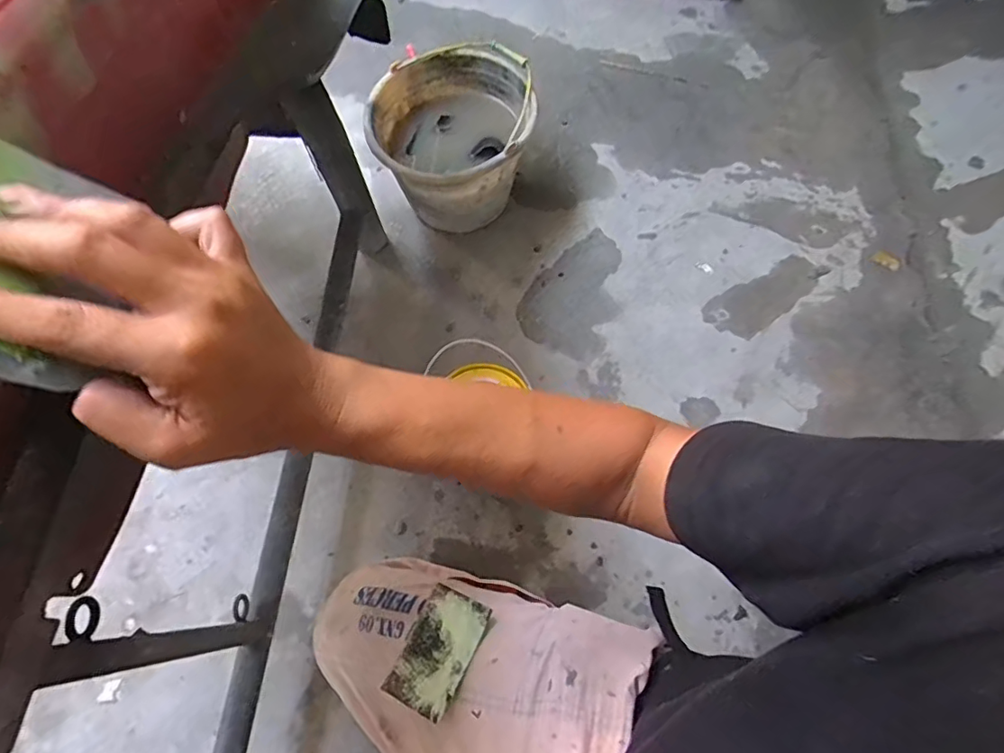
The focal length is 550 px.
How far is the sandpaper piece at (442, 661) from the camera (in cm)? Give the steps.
Endpoints: (466, 595), (410, 709)
Physical size ≈ 13.0 cm
Apparent size = √((466 − 410)² + (709 − 595)²) = 127 px
Depth = focal length × physical size / apparent size = 550 × 13.0 / 127 = 56.3 cm
